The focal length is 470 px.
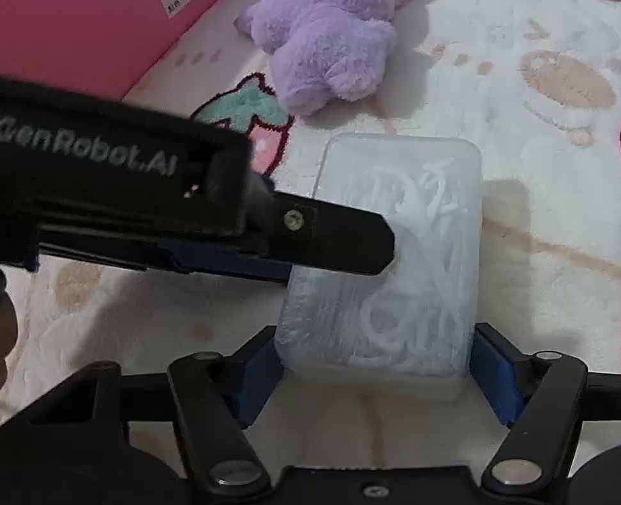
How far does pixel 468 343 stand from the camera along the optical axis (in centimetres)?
11.8

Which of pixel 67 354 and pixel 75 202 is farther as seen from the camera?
pixel 67 354

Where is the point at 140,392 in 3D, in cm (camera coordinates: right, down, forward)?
(-3.5, 2.8, 8.8)

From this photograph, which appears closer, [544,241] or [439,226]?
[439,226]

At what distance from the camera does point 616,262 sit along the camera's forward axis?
14.3cm

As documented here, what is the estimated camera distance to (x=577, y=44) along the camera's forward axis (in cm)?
19.6

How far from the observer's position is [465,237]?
0.414 feet

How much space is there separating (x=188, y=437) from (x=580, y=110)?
198 millimetres

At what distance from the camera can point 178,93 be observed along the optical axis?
0.257m

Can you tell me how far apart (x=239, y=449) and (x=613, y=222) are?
0.154 m

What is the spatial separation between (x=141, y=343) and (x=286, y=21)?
0.162 m

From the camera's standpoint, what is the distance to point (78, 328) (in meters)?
0.192

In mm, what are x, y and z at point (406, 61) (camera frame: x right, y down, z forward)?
(46, -94, 219)

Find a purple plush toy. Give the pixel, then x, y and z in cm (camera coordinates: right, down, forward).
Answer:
[328,48], at (0.6, -8.9, 19.5)

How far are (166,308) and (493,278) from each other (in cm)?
12.6

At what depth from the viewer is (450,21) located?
22.5 cm

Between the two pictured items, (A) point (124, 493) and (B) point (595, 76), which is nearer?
(A) point (124, 493)

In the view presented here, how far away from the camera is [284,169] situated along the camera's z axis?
0.671 feet
